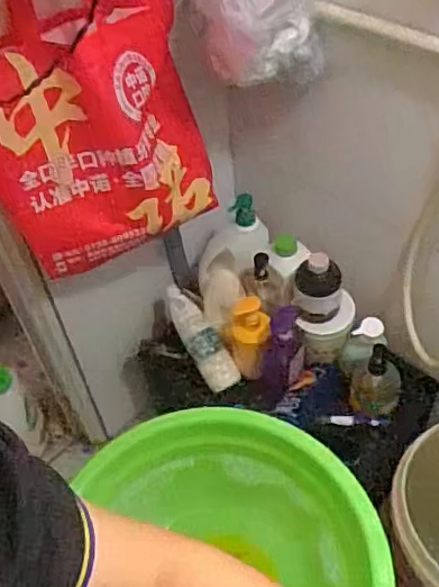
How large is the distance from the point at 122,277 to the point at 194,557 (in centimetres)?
95.6

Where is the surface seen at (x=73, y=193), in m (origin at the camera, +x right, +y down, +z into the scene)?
(-0.215, -0.147, 0.918)

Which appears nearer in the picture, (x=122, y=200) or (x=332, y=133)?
(x=122, y=200)

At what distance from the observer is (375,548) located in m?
0.719

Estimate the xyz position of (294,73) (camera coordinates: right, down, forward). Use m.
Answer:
(0.111, -0.326, 0.932)

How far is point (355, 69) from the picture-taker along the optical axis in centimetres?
90.9

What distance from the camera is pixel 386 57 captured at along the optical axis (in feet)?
2.842

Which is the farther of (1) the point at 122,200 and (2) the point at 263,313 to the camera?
(2) the point at 263,313

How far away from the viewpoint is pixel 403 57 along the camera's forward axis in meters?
0.852

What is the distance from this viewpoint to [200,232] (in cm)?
122.0

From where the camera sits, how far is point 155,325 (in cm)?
128.4

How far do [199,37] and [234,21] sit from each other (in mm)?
144

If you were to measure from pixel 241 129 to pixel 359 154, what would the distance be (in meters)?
0.211

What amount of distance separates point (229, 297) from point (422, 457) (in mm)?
451

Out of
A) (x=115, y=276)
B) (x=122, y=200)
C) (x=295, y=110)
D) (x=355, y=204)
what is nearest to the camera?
(x=122, y=200)

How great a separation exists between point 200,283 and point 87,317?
25.3 cm

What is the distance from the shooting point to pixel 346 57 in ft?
2.923

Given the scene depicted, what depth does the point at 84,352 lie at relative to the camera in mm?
1326

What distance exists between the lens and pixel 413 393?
3.705 ft

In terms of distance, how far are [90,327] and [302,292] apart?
0.461 meters

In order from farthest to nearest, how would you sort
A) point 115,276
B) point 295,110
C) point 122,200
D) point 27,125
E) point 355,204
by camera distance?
1. point 115,276
2. point 355,204
3. point 295,110
4. point 122,200
5. point 27,125

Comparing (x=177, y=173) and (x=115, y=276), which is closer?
(x=177, y=173)

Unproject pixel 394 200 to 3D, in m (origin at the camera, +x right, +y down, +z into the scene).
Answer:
(0.305, -0.162, 1.104)
